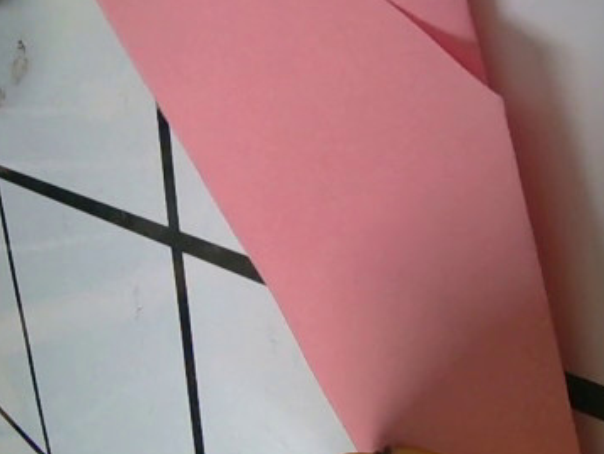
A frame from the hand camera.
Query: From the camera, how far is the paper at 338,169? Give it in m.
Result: 0.084 meters
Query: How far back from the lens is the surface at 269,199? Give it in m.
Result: 0.096 meters
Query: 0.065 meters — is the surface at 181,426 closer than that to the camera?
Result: no
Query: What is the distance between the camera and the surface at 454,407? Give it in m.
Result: 0.080 meters
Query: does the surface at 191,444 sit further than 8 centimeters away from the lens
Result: yes
